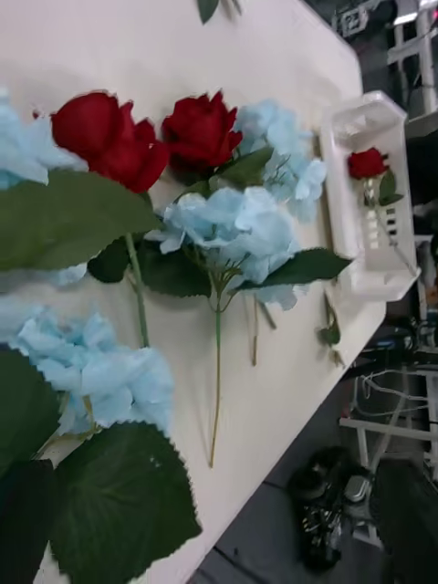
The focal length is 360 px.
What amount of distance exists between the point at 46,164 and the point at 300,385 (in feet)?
1.668

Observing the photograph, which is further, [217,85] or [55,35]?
[217,85]

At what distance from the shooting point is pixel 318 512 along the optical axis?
204.2cm

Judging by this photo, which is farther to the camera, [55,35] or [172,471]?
[55,35]

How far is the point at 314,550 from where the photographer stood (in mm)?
2092

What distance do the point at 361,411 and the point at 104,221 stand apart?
319.1 centimetres

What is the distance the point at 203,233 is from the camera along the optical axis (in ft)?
1.010

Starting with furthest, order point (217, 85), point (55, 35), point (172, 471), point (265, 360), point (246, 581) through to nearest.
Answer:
point (246, 581)
point (265, 360)
point (217, 85)
point (55, 35)
point (172, 471)

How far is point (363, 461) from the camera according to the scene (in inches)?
105.27

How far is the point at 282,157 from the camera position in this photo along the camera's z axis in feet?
1.254

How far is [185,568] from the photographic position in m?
0.355

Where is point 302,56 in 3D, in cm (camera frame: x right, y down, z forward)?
(15.7, -43.3, 64.9)

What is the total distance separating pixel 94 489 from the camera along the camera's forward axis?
0.194m

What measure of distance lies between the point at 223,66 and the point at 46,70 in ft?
0.842

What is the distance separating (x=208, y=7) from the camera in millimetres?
421

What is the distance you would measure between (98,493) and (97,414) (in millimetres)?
41

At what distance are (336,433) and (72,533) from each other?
2.769 m

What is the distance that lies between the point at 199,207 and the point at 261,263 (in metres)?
0.069

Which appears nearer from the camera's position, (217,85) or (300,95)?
(217,85)

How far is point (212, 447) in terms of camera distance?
0.396 m

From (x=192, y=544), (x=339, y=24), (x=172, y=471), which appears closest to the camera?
(x=172, y=471)

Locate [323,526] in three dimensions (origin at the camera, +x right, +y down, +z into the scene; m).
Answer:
(0.619, 1.361, 2.058)

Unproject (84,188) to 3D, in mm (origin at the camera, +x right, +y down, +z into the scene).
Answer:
(-70, -55, 187)
